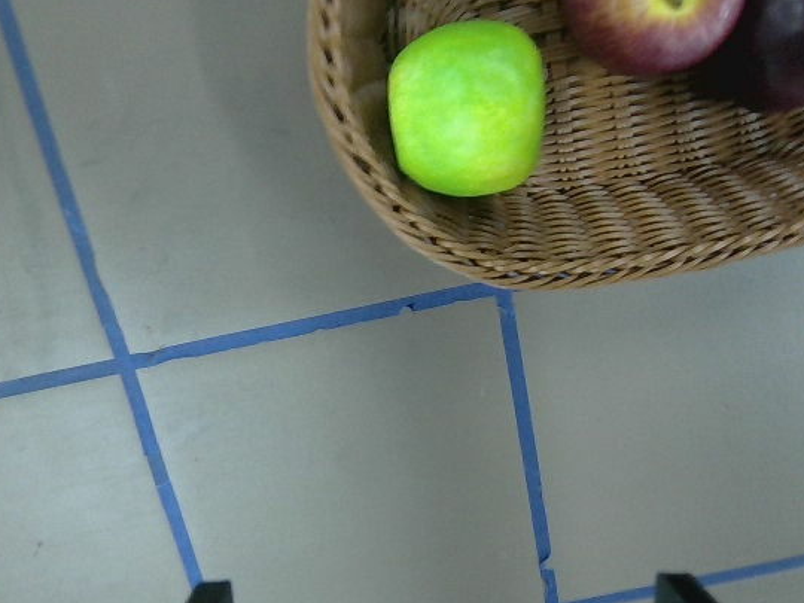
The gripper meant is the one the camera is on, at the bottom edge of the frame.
<question>What left/right and up/down correction puts the red apple located at column 645, row 30 dead ahead of the jaws in centimeters? Digits only. Positive means right and up.</question>
<answer>(10.3, 18.0)</answer>
<question>Tell me whether the jaws would still fall short of the red apple located at column 645, row 30 once pushed 12 cm along their axis. Reply YES or NO.</question>
<answer>YES</answer>
